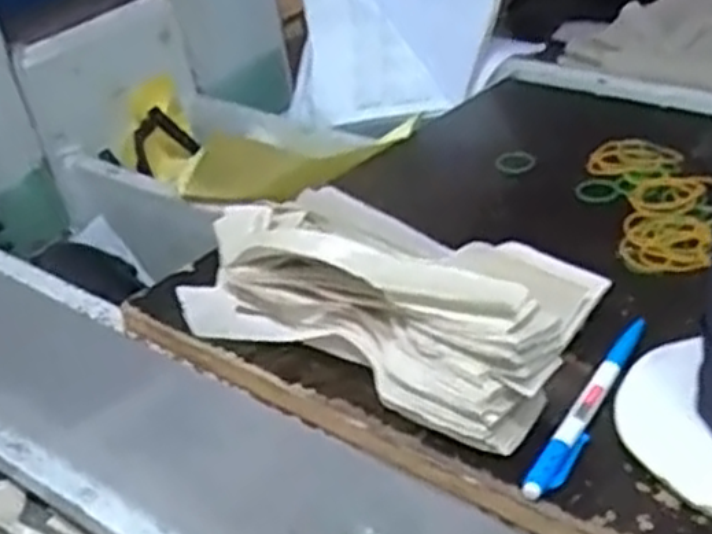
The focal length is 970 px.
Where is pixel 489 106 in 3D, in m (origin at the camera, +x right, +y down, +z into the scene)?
(0.109, -0.131, 0.798)

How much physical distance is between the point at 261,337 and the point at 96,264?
390 mm

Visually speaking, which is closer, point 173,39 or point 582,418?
point 582,418

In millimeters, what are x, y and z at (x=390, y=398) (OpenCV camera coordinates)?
(17, 63, 465)

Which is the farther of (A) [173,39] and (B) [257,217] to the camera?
(A) [173,39]

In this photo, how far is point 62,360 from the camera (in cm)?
93.8

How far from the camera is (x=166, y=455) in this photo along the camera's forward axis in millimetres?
924

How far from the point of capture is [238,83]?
3.359 ft

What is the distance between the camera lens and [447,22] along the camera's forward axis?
0.87 m

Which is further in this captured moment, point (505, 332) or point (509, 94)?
point (509, 94)

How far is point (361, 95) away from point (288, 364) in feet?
1.53

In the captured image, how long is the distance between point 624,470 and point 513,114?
0.42 metres

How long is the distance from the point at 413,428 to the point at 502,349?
2.79 inches

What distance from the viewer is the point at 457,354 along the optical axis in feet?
1.43

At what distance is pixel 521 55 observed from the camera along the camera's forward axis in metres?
0.87

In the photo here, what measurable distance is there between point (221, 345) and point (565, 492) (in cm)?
21.1

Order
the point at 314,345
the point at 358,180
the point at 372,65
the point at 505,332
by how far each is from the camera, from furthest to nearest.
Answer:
1. the point at 372,65
2. the point at 358,180
3. the point at 314,345
4. the point at 505,332

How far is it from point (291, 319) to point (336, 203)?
95 mm

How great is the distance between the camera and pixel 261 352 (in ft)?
1.71

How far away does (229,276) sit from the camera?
54.0 cm

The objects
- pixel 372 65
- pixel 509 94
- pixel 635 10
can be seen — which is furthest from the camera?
pixel 635 10

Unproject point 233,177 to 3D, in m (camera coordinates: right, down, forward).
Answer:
(-0.087, -0.063, 0.700)

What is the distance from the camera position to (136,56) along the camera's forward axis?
885mm
